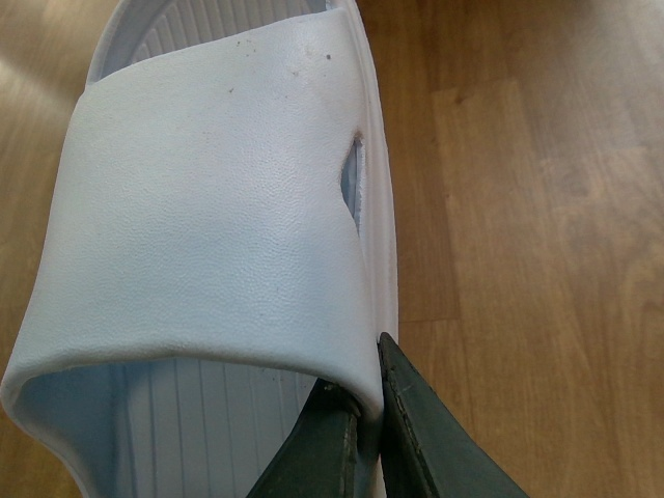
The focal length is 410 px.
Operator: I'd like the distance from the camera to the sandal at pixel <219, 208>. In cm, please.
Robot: The sandal at pixel <219, 208> lies at roughly 7.7 centimetres from the camera.
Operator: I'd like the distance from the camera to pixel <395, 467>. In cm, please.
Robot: Pixel <395, 467> lies at roughly 7.3 centimetres from the camera.
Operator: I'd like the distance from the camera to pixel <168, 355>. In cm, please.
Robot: Pixel <168, 355> lies at roughly 6.6 centimetres from the camera.
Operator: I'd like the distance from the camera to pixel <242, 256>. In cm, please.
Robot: Pixel <242, 256> lies at roughly 7.2 centimetres from the camera.
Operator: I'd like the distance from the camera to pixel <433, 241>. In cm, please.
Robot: Pixel <433, 241> lies at roughly 45.5 centimetres from the camera.
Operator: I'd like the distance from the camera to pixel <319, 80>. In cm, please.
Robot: Pixel <319, 80> lies at roughly 9.6 centimetres from the camera.
